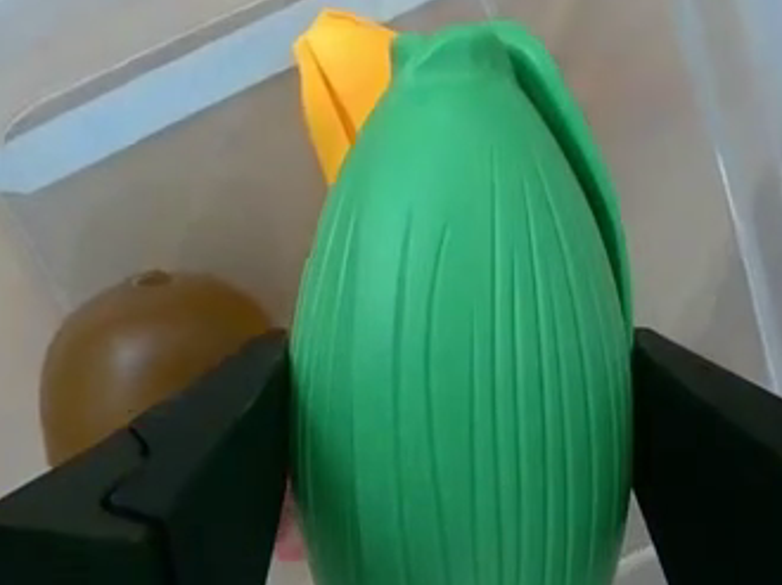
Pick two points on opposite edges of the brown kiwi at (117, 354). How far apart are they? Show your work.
True span ≈ 4.2 cm
Opposite edges: (40, 402), (228, 287)
Apparent span = sqrt((228 - 40)^2 + (402 - 287)^2) = 220 px
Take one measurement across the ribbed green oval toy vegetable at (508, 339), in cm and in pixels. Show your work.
True span ≈ 4.2 cm
Opposite edges: (292, 339), (629, 339)
Apparent span = 629 - 292 = 337 px
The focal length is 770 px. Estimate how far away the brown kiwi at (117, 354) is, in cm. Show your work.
Distance = focal length * true span / apparent span = 770 * 4.2 / 220 = 14.7 cm
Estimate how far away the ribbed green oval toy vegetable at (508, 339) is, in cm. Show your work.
Distance = focal length * true span / apparent span = 770 * 4.2 / 337 = 9.6 cm
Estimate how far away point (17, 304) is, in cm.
18.0
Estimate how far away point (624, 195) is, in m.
0.205
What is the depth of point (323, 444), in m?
0.091
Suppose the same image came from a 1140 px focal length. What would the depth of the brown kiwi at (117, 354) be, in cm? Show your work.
Distance = focal length * true span / apparent span = 1140 * 4.2 / 220 = 21.8 cm
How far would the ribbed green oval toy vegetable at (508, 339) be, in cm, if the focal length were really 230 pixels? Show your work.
Distance = focal length * true span / apparent span = 230 * 4.2 / 337 = 2.9 cm
